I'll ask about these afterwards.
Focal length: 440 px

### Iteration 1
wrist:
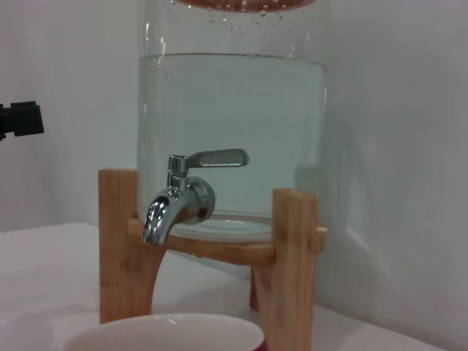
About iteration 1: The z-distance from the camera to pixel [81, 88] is 75.7 cm.

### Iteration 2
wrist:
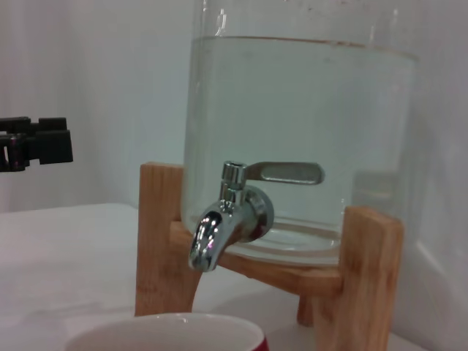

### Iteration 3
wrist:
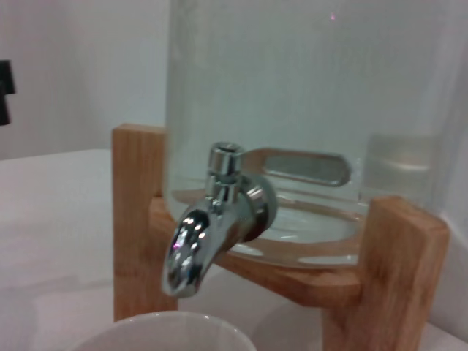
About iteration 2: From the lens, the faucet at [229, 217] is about 23.5 cm away.

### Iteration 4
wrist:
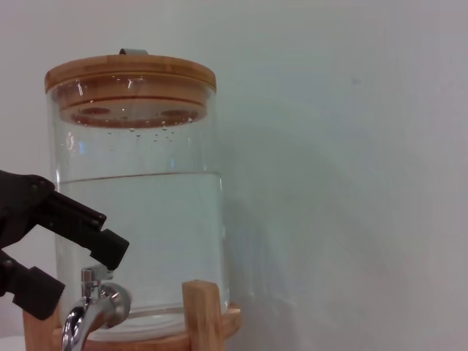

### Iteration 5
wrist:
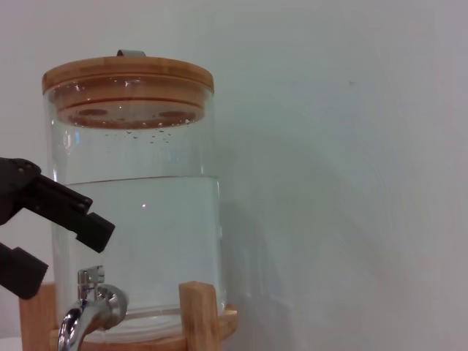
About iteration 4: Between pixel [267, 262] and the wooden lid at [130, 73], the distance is 25.3 cm.
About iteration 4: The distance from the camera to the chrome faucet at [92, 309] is 31.6 cm.
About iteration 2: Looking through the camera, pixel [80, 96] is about 83.1 cm away.
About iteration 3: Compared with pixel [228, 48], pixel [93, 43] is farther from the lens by 48.6 cm.
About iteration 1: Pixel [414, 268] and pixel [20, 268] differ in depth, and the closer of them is pixel [414, 268].
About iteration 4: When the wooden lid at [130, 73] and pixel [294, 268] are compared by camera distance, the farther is pixel [294, 268].
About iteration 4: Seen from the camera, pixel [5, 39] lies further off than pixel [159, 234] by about 40.7 cm.
